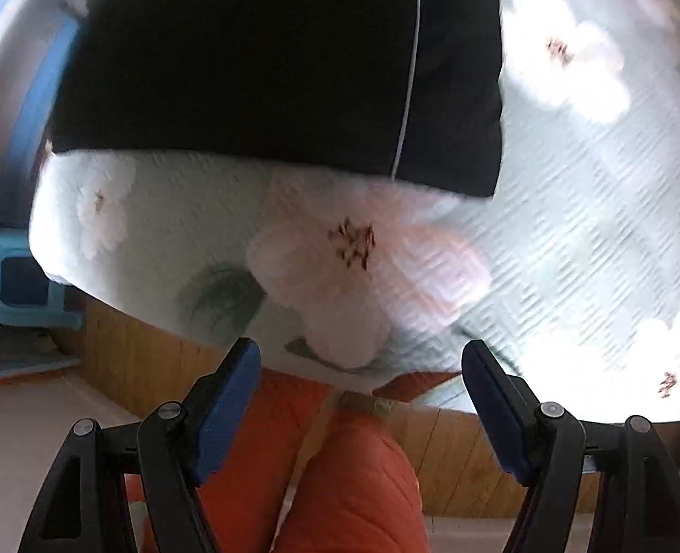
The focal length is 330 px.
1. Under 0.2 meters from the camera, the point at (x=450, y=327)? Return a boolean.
false
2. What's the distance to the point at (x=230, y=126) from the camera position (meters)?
Estimated at 0.261 meters.
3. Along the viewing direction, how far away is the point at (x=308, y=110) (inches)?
Roughly 9.8 inches.
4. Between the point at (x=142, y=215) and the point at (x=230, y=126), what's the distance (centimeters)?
Roughly 16.3 centimeters.
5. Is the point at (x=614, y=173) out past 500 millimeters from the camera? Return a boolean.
false
